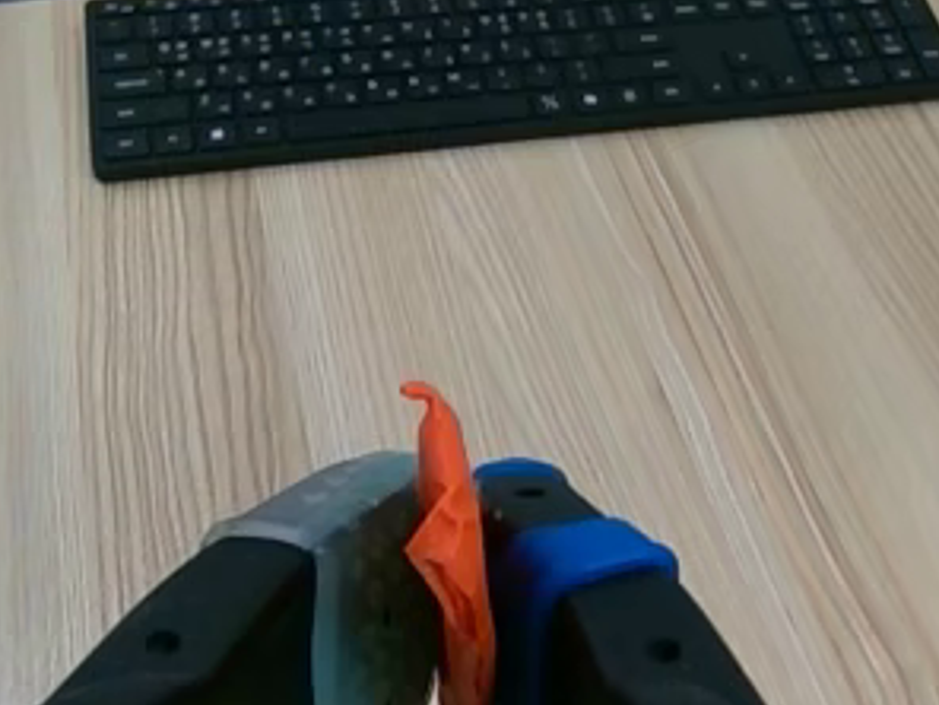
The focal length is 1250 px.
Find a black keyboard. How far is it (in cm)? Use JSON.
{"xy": [525, 33], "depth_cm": 61.2}
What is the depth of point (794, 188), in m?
0.576
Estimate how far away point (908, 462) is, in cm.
48.6
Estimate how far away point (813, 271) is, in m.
0.545
